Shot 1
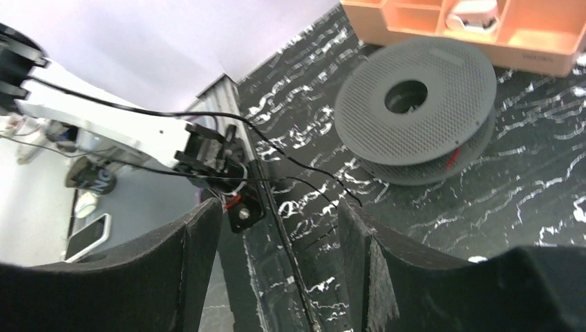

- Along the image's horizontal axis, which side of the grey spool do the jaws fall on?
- left
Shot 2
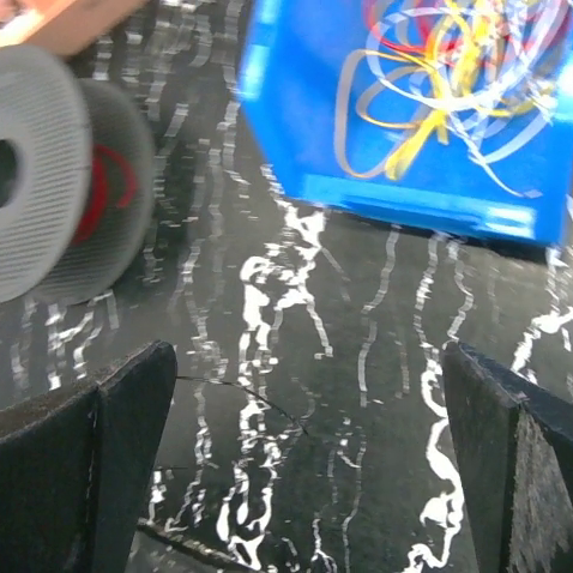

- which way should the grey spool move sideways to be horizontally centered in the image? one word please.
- right
